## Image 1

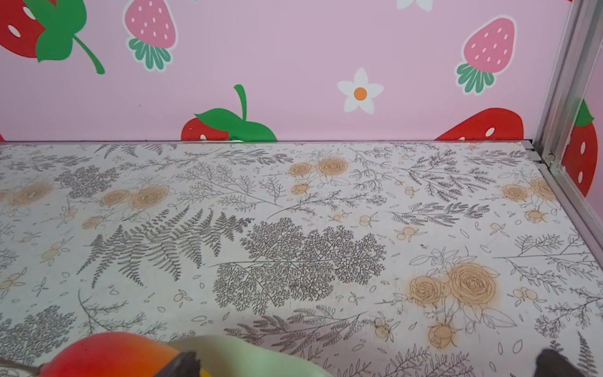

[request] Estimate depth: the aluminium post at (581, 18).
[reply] The camera is 34.0 centimeters from the aluminium post at (581, 18).
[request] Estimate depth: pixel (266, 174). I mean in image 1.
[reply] Depth: 44.5 centimeters.
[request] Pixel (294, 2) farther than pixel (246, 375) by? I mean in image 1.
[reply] Roughly 23.0 centimeters.
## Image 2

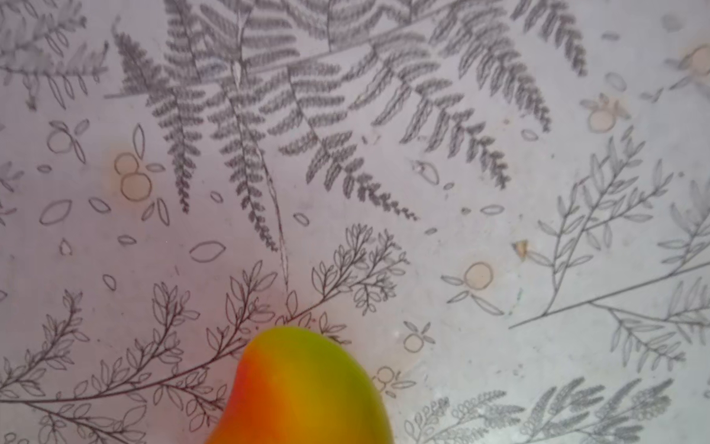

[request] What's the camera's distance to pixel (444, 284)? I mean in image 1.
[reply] Looks like 28.0 centimeters.
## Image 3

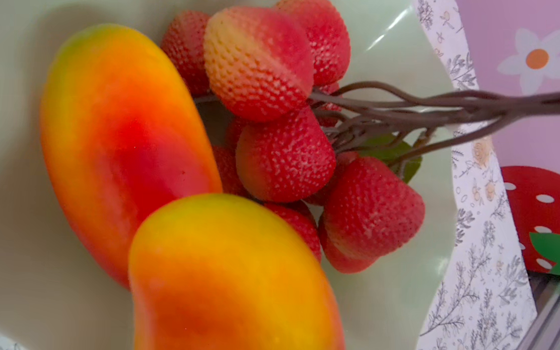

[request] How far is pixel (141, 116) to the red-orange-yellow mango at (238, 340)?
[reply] roughly 5.9 centimeters
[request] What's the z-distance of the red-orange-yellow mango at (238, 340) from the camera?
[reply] Its depth is about 6.6 centimeters.
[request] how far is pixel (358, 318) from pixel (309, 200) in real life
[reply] Roughly 6.6 centimeters.
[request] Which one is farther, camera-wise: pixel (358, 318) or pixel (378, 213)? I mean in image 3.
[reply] Pixel (358, 318) is the farther one.
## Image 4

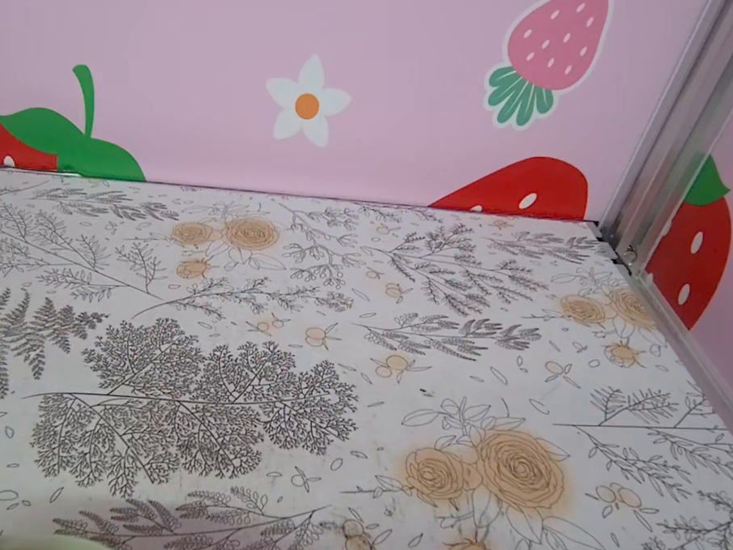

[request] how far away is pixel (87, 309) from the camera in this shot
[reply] About 29.1 centimeters.
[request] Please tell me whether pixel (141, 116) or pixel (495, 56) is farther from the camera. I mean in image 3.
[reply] Pixel (495, 56) is deeper.
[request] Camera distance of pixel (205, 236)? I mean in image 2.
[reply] Somewhere near 11.2 centimeters.
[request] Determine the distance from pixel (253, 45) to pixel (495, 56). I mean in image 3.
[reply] Straight line: 36.6 centimeters.
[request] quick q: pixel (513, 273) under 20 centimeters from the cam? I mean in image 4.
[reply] No.
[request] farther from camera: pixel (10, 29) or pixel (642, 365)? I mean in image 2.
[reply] Pixel (642, 365) is farther.
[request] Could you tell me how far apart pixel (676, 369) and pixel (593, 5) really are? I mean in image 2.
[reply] Approximately 10.6 centimeters.
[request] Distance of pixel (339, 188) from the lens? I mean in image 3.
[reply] It's 14.4 centimeters away.
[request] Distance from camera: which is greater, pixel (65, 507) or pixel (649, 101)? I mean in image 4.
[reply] That would be pixel (649, 101).
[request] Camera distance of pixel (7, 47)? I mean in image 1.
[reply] 54.7 centimeters or so.
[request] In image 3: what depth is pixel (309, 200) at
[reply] Approximately 15.2 centimeters.
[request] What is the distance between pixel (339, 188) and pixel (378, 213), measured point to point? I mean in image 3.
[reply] 1.8 centimeters or so.
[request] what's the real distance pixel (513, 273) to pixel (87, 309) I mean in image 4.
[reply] Around 27.6 centimeters, point to point.
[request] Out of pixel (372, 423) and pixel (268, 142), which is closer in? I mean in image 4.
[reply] Going with pixel (372, 423).
